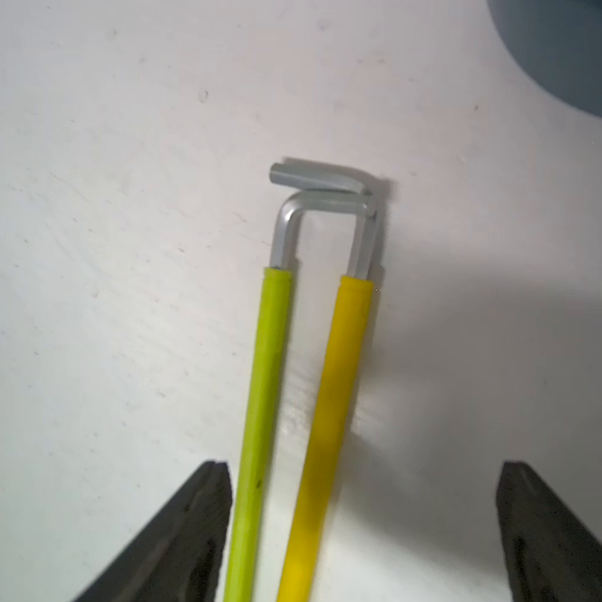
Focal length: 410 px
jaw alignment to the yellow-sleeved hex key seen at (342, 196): 0.2 inches to the left; 1.9 inches up
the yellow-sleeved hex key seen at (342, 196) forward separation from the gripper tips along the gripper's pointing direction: 2.0 inches
